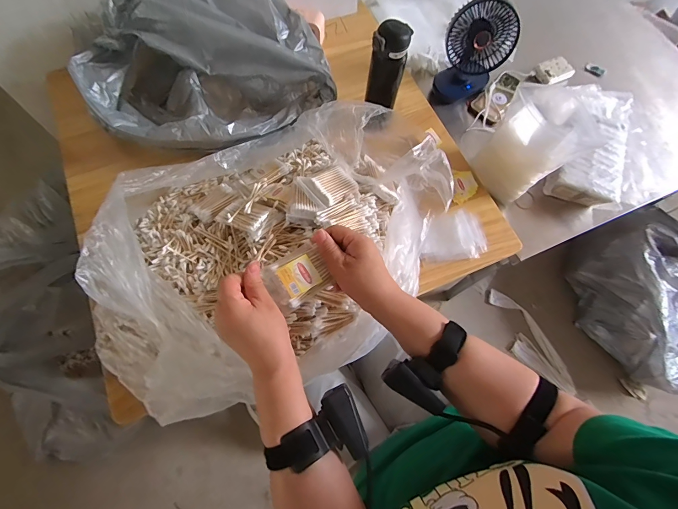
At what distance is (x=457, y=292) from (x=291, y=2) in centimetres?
93.9

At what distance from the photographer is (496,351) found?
395 mm

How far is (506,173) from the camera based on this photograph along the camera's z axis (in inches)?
27.93

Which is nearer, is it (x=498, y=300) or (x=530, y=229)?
(x=530, y=229)

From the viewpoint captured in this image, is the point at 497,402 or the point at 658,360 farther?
the point at 658,360

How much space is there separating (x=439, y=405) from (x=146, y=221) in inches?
21.38

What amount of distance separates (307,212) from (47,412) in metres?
0.951

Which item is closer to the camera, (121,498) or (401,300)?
(401,300)

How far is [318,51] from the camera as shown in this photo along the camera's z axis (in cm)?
71.3

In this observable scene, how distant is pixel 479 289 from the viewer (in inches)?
47.61

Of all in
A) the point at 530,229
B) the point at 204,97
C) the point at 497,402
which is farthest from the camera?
the point at 530,229

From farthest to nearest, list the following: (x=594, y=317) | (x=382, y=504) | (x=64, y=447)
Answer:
(x=594, y=317), (x=64, y=447), (x=382, y=504)

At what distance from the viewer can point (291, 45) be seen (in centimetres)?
70.4

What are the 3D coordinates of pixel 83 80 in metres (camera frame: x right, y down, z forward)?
(-0.472, -0.322, 0.643)

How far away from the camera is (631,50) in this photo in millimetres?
1047

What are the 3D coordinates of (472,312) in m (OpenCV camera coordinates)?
(0.447, 0.194, 1.165)

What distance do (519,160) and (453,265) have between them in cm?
23.4

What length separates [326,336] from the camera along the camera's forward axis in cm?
52.3

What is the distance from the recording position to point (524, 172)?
0.674 meters

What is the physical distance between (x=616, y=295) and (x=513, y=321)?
0.304 metres

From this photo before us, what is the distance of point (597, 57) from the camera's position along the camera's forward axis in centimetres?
108.4

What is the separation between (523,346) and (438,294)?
0.315 metres

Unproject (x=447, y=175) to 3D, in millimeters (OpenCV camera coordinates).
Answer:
(157, -114, 505)
